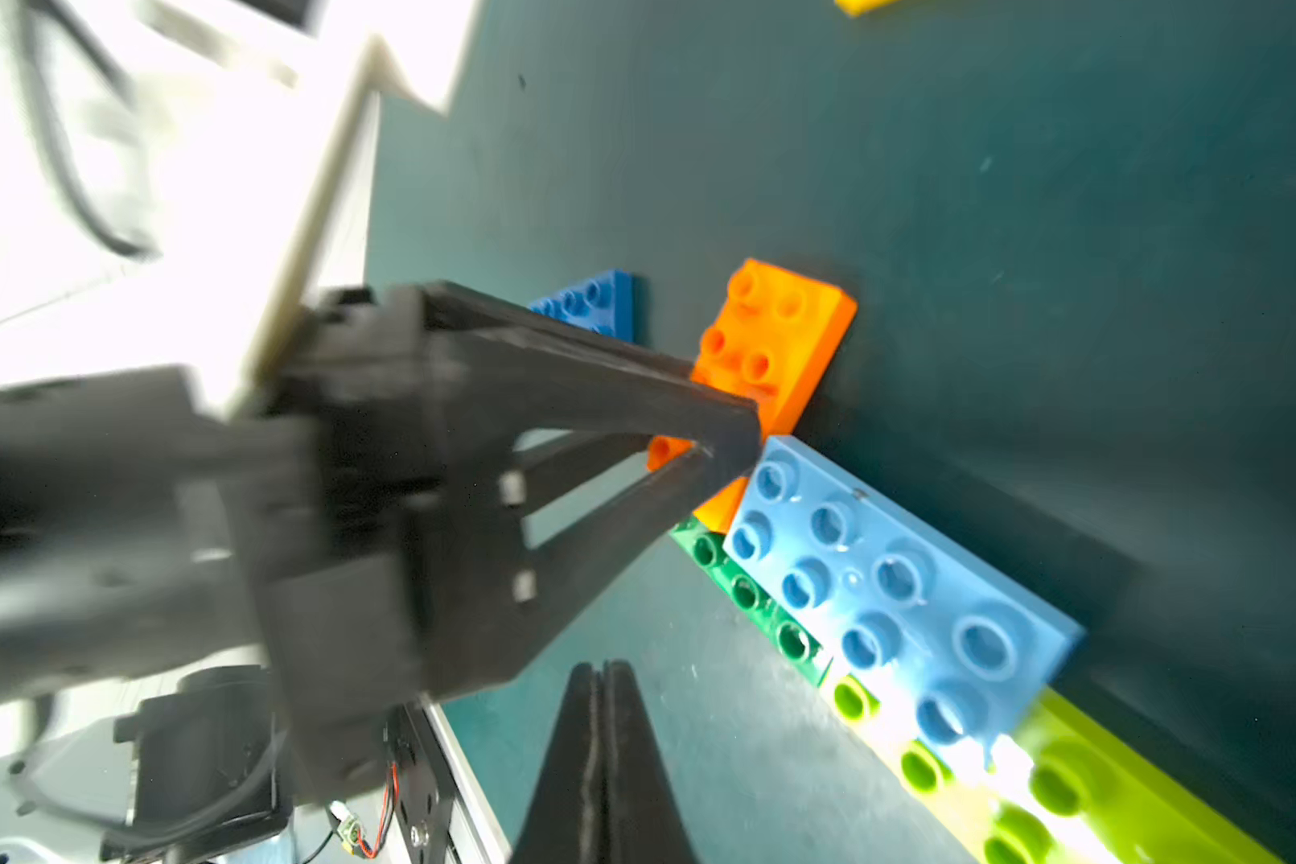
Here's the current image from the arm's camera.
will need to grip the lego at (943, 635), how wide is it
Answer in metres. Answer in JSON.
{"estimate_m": 0.032}
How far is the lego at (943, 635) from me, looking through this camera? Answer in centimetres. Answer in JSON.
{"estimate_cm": 10.2}
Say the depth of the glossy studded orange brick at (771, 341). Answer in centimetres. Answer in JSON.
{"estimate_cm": 14.2}
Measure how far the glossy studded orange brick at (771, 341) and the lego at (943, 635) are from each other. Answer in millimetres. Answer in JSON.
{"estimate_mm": 71}
